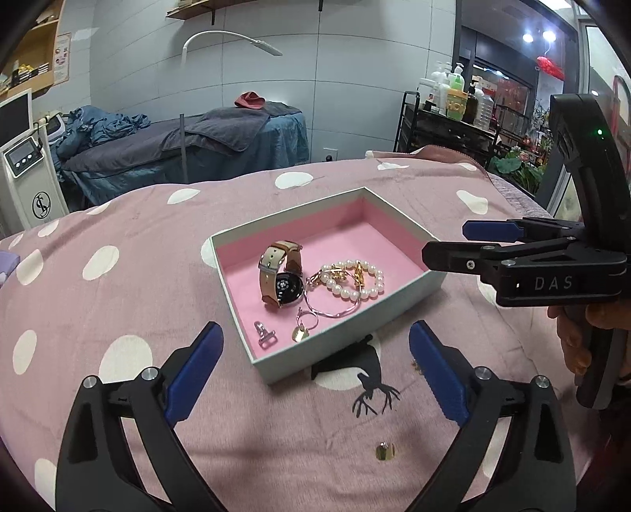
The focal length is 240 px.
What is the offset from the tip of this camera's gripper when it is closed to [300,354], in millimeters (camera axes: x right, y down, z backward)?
(-10, 35, -28)

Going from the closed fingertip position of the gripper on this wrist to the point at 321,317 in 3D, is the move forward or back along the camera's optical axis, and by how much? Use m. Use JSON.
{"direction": "forward", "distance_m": 0.088}

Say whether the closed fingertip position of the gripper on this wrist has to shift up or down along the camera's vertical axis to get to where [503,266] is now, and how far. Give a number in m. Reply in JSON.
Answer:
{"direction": "up", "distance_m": 0.030}

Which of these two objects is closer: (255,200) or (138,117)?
(255,200)

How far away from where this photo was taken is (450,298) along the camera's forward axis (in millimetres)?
222

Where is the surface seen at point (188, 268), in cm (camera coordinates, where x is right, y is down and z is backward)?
(-14.6, 1.7, -25.3)

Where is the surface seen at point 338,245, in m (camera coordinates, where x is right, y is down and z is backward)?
(0.028, -0.010, -0.289)

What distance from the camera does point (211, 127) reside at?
703 millimetres

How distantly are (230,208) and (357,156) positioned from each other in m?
1.169

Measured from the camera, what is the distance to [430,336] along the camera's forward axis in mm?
93

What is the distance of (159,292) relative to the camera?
0.726ft

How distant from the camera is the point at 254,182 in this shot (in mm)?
417

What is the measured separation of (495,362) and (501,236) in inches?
4.47

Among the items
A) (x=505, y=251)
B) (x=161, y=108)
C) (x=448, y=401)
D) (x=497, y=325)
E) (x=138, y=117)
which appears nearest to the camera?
(x=448, y=401)

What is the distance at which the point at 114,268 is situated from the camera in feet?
0.793

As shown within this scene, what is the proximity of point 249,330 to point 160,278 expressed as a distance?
12.9 centimetres

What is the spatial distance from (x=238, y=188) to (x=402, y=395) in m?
0.385

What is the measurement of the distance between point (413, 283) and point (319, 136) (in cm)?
132.7

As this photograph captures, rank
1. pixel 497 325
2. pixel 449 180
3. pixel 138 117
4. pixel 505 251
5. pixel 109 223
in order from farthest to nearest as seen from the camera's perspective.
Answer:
pixel 138 117 > pixel 449 180 > pixel 109 223 > pixel 497 325 > pixel 505 251

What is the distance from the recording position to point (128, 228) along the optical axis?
0.994ft

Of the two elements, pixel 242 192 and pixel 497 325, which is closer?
pixel 497 325

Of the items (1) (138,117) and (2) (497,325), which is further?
(1) (138,117)

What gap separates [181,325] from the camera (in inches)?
7.68

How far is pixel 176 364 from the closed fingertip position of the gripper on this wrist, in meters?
0.077

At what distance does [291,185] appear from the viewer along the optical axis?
1.319 feet

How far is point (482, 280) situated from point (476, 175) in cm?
47.7

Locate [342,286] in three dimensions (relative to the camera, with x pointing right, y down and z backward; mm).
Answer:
(28, 33, -240)
